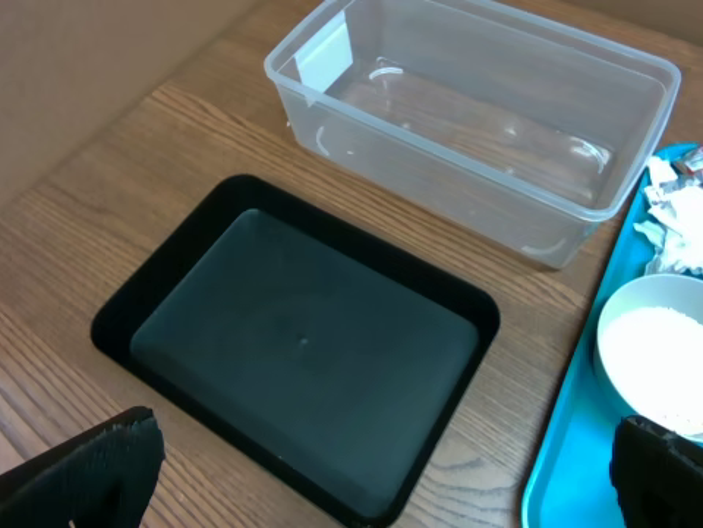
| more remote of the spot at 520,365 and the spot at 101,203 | The spot at 101,203. |
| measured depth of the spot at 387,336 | 38.7 centimeters. |
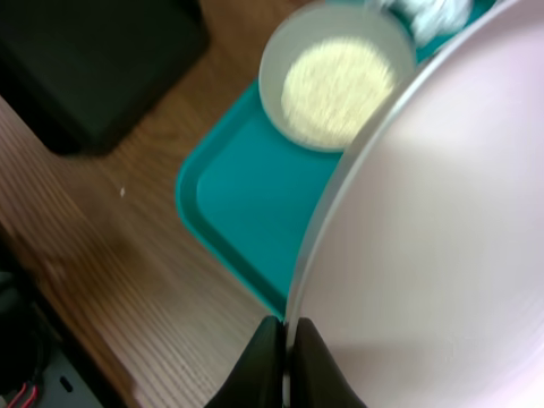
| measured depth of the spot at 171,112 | 36.0 centimeters. |
